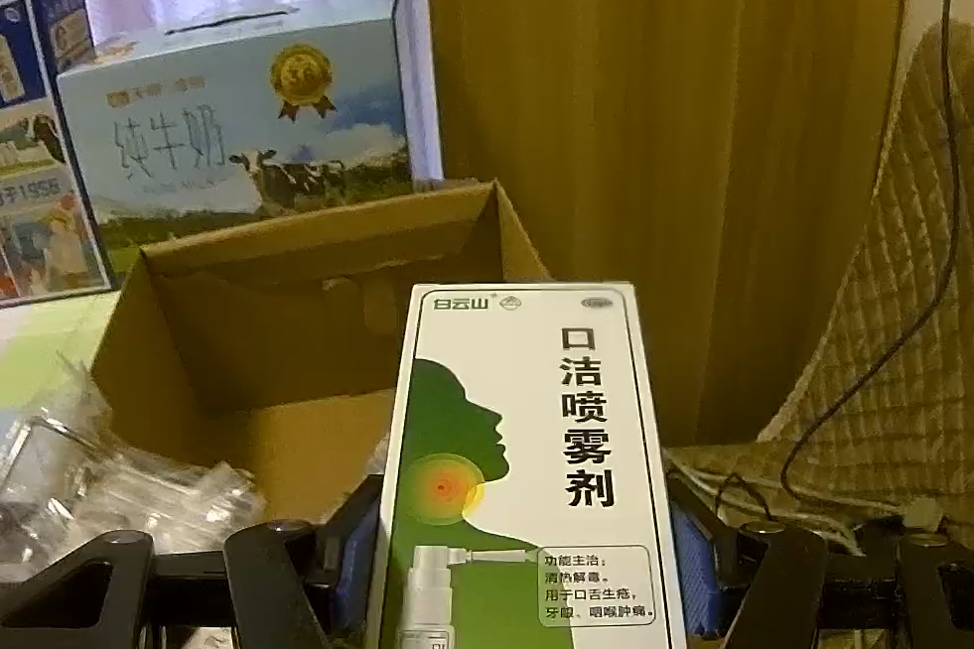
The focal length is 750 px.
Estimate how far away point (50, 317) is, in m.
0.561
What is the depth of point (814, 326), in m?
0.926
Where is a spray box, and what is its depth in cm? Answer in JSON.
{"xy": [527, 576], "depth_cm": 11.5}
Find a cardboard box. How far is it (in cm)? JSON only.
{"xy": [235, 119], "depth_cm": 51.8}
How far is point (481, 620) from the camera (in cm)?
10.9
